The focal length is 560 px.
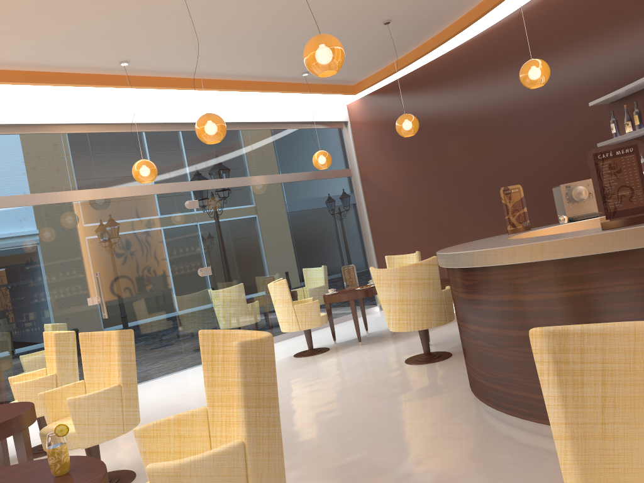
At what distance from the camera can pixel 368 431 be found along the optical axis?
12.5 feet

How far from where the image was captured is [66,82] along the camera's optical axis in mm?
6791

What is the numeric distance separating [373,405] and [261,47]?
192 inches

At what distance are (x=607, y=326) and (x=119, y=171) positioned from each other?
7295 millimetres

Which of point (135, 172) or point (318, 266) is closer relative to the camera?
point (135, 172)

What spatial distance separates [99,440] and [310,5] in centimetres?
495

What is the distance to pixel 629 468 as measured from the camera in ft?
3.78

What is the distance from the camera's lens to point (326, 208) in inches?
381

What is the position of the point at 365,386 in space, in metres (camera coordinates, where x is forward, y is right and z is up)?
(5.02, 0.39, -1.30)

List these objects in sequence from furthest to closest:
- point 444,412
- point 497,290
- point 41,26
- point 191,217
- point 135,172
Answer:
1. point 191,217
2. point 135,172
3. point 41,26
4. point 444,412
5. point 497,290

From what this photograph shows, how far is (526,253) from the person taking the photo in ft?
9.72

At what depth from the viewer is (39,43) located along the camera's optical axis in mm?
5913

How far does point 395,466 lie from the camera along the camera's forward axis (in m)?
3.14

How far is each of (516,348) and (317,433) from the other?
1583mm

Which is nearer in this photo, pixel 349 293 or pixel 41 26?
pixel 41 26

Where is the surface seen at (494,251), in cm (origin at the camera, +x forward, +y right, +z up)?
(314, 97, -6)

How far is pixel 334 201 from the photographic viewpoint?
982 cm

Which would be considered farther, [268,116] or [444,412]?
[268,116]

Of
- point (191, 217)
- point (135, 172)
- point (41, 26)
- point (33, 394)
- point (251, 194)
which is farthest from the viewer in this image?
point (251, 194)

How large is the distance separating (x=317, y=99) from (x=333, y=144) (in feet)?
2.74

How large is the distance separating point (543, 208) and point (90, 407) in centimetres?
589

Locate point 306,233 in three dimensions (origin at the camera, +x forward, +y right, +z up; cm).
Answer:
(935, -26, 14)

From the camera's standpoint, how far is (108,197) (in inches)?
292
